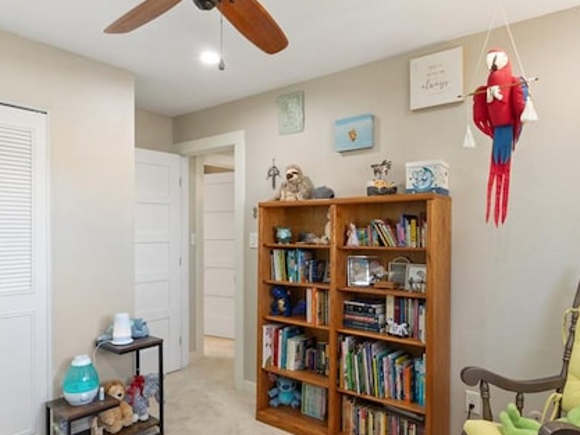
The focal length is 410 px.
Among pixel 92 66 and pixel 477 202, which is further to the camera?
pixel 92 66

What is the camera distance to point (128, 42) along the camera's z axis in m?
2.51

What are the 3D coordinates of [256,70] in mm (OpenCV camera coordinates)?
(-231, -1023, 2897)

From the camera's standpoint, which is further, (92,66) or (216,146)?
(216,146)

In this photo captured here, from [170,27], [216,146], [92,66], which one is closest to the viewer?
[170,27]

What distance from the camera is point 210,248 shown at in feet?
17.3

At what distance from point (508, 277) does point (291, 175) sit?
5.06 ft

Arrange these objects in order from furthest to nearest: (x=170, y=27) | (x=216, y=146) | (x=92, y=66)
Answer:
(x=216, y=146), (x=92, y=66), (x=170, y=27)

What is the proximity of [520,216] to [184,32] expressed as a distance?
213cm

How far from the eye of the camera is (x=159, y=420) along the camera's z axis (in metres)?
2.63

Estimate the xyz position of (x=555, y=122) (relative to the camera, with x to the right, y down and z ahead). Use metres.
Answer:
(1.37, -0.48, 2.11)

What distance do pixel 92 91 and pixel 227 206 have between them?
2496 millimetres

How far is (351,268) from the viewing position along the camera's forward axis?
8.58 feet

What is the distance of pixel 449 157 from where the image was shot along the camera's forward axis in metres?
2.42

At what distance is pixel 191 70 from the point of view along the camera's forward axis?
2.91 metres

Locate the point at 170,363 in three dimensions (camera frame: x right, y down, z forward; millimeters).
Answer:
(-1127, 1383, 3802)

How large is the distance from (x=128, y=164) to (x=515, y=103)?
7.92ft

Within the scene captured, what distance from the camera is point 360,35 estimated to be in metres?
2.38

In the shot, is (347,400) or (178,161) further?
(178,161)

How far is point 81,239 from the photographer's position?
2656mm

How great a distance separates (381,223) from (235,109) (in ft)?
5.81

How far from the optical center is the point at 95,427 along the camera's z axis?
2408mm

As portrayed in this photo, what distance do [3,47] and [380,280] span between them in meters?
2.57
